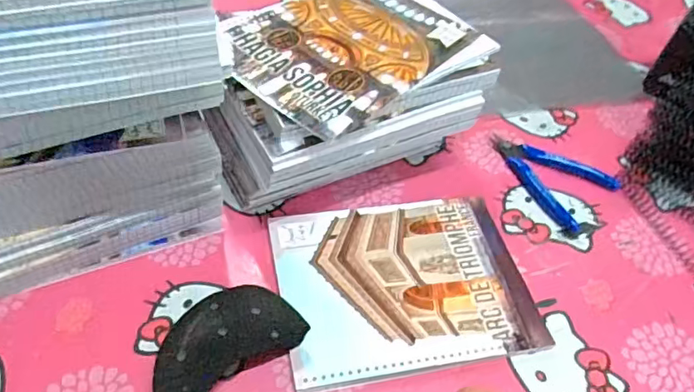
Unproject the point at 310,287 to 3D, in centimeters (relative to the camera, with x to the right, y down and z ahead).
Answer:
(-2.9, 7.1, 41.9)

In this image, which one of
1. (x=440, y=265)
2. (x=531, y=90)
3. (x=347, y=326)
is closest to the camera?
(x=347, y=326)

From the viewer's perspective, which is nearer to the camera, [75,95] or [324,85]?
[75,95]

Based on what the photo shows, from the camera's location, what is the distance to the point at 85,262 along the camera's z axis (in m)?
0.404

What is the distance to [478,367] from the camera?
0.399 m

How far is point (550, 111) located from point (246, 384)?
17.25 inches

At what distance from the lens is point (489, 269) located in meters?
0.452

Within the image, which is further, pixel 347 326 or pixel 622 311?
pixel 622 311

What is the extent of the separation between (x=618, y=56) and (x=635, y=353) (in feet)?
1.375

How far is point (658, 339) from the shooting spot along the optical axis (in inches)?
17.16

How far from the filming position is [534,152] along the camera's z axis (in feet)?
1.804

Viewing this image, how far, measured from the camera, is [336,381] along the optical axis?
37.5 centimetres

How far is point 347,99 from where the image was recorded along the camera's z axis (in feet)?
1.314

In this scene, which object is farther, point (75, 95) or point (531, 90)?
point (531, 90)

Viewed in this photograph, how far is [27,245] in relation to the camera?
1.215ft

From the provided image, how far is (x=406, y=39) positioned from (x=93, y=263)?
31.4 centimetres

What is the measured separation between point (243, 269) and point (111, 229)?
105mm

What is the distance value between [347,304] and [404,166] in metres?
0.167

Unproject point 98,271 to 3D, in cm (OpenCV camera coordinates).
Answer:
(-19.6, 5.9, 41.2)

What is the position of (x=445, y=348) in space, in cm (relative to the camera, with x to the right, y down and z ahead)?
(7.2, 11.2, 40.1)

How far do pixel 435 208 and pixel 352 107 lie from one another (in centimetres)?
14.1

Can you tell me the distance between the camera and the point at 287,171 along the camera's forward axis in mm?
398

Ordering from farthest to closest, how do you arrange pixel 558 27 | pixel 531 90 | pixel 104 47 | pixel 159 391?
pixel 558 27 → pixel 531 90 → pixel 159 391 → pixel 104 47
